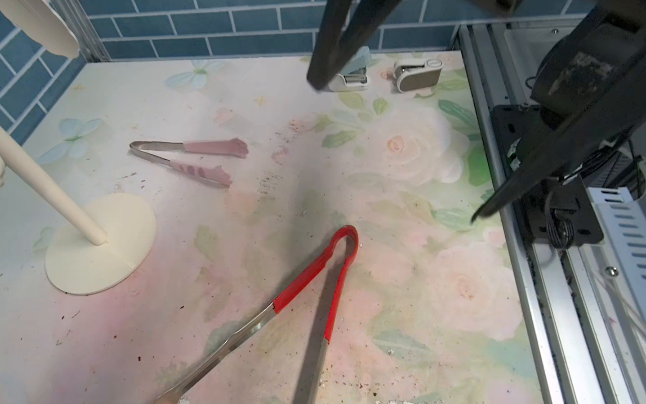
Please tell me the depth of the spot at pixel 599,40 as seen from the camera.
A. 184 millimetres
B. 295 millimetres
B. 295 millimetres
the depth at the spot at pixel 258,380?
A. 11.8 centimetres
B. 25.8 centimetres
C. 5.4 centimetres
B. 25.8 centimetres
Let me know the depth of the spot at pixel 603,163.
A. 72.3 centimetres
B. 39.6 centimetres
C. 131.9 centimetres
B. 39.6 centimetres
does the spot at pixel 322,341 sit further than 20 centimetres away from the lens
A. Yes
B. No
A. Yes
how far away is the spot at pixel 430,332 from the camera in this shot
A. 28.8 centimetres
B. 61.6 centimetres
A. 28.8 centimetres
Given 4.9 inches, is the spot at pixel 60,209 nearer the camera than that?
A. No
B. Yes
A. No
